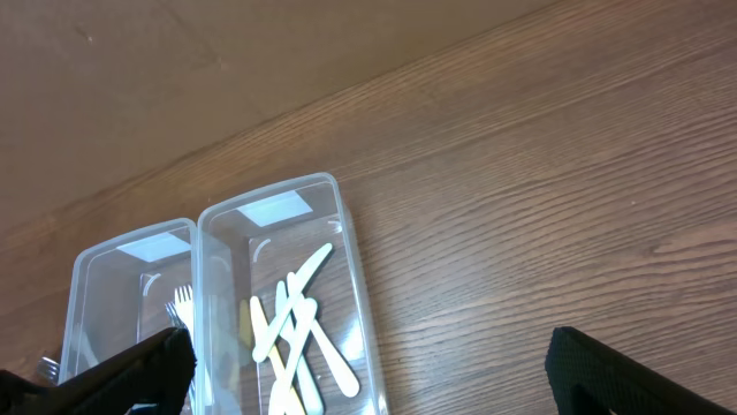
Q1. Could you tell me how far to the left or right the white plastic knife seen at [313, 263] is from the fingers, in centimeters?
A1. Close to 7.1cm left.

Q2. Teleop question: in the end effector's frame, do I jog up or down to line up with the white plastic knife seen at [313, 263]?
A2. Go down.

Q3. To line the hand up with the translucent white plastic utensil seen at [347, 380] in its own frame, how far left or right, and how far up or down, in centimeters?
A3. Move the gripper 2.3cm left and 29.5cm down.

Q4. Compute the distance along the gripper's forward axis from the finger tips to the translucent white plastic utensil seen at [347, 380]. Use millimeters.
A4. Estimated 239mm.

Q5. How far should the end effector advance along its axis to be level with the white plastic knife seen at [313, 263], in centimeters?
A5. 34.8cm forward.

